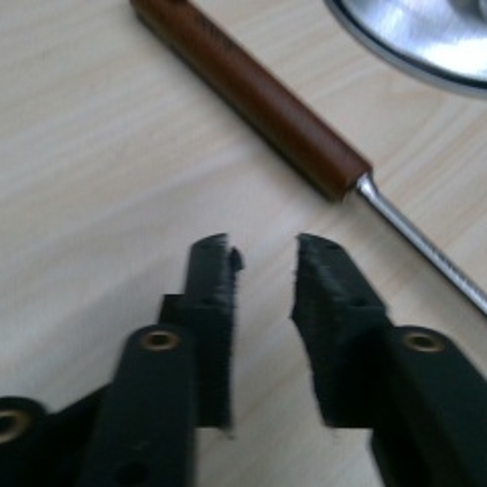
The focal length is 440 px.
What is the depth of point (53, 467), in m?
0.060
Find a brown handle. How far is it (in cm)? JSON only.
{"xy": [313, 147], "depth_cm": 15.6}
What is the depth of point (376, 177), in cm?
16.9
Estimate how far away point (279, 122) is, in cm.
16.1
